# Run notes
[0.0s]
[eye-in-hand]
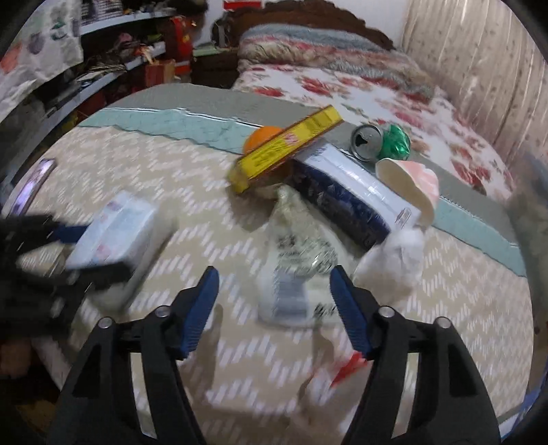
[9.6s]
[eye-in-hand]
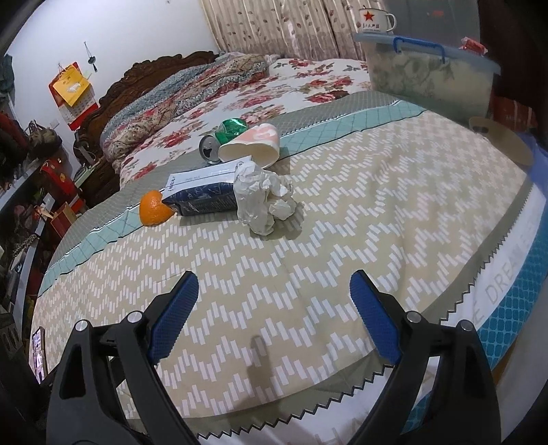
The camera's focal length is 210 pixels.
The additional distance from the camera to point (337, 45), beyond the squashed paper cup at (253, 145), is 735 millimetres.
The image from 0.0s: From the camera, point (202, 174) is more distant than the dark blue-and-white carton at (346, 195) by 56 millimetres.
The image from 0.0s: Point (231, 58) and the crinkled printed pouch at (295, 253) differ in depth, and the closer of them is the crinkled printed pouch at (295, 253).
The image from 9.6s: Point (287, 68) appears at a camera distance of 1205 millimetres.
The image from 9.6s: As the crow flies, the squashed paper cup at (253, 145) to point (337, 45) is 1379 millimetres.
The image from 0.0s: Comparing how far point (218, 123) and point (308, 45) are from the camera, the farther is point (308, 45).
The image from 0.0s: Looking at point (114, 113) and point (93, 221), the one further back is point (114, 113).
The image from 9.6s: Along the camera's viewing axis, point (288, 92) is 828 millimetres out.
